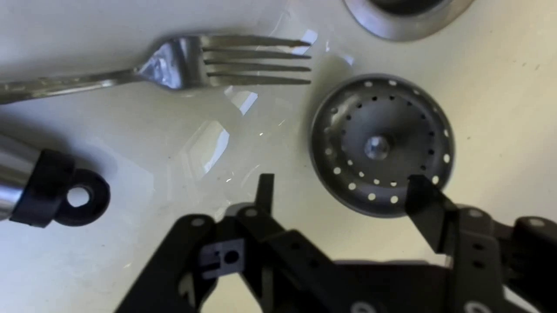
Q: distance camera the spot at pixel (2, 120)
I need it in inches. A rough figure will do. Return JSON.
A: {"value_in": 6}
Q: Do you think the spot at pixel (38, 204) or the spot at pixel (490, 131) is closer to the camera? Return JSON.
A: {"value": "spot at pixel (38, 204)"}
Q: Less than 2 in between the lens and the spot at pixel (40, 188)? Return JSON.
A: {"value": false}
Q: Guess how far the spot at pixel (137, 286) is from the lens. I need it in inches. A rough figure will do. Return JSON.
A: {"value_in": 3}
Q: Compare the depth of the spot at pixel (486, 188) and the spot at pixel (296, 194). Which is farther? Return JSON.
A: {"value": "spot at pixel (486, 188)"}
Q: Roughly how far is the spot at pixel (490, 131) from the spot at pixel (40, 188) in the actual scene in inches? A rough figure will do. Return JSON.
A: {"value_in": 12}
